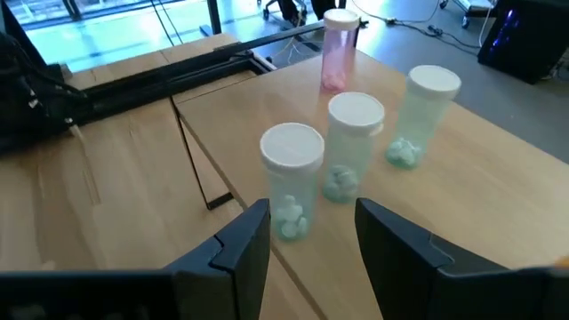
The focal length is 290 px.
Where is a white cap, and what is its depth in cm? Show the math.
Location: (291, 141)
Edge pixels: (260, 148), (324, 148)
Size in pixels = 324 - 260 = 64 px
Physical size ≈ 2.5 cm
Distance from the camera = focal length · physical size / size in pixels = 290 · 2.5 / 64 = 11.3 cm
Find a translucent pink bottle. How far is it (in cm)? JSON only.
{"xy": [340, 19], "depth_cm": 20.8}
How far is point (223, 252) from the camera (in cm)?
6.5
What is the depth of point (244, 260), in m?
0.06
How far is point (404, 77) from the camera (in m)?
0.28
